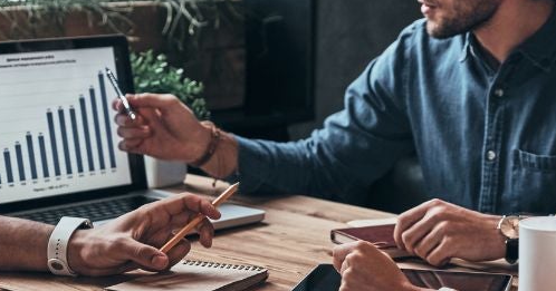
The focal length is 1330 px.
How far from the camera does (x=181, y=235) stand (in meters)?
2.04

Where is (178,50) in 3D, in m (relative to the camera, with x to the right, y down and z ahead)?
(-0.25, -0.24, 3.39)

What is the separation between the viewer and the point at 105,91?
2600 millimetres

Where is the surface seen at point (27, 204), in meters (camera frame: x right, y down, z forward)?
(-0.45, 0.11, 2.46)

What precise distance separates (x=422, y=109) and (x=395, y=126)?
108 mm

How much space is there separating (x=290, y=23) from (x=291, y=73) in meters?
0.14

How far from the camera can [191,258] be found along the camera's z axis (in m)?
2.15

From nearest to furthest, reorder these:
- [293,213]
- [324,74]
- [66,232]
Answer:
[66,232], [293,213], [324,74]

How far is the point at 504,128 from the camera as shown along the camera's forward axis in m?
2.54

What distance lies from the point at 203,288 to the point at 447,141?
2.97ft

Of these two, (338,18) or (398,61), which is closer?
(398,61)

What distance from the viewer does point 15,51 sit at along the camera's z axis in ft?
8.19

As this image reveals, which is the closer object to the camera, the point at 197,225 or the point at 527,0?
the point at 197,225

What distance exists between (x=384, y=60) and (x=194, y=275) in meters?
0.95

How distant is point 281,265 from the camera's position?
2106 mm

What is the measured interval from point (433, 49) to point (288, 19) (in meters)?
0.96

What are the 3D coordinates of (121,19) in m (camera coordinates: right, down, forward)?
(-0.38, -0.31, 3.24)

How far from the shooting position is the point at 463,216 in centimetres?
210

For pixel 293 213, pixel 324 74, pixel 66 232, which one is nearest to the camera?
pixel 66 232

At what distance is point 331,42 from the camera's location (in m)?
3.70

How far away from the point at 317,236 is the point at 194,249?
22 cm

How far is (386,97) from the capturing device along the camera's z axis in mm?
2792

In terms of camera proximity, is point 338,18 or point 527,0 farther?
point 338,18
